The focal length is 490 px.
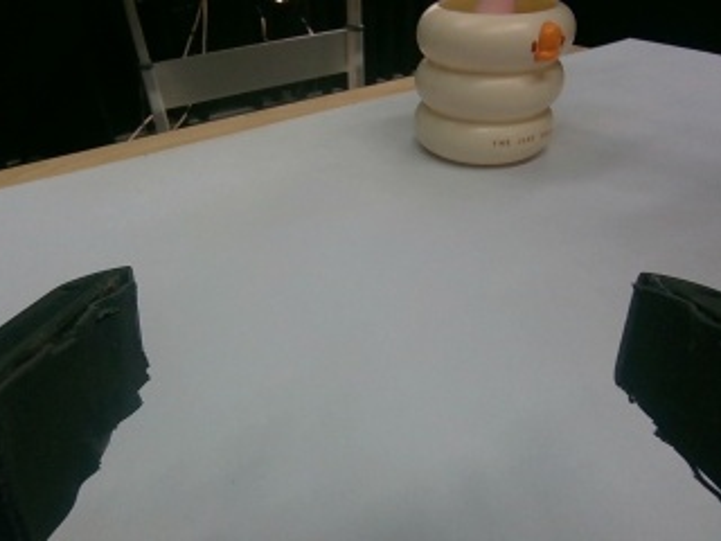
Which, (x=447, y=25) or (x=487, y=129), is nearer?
(x=447, y=25)

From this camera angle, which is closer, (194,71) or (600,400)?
(600,400)

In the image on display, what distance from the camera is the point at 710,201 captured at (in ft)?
1.020

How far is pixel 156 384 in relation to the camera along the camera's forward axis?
7.95 inches

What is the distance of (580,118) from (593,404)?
0.309 meters

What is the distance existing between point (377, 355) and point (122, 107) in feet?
5.539

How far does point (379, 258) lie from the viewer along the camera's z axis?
0.270 metres

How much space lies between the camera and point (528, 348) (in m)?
0.216

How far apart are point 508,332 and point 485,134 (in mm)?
166

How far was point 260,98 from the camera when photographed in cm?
190.0

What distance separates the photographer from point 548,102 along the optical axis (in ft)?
1.095

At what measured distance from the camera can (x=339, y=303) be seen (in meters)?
0.241

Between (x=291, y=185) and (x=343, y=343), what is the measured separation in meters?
0.157

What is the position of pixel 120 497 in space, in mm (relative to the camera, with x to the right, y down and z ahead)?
(-83, 78, 163)

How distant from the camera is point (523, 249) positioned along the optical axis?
10.84 inches

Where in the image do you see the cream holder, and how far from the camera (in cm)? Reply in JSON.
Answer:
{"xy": [490, 86], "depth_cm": 31.8}

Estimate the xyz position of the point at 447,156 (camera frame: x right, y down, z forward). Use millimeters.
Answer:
(62, -83, 358)

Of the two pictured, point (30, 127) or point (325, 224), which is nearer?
point (325, 224)
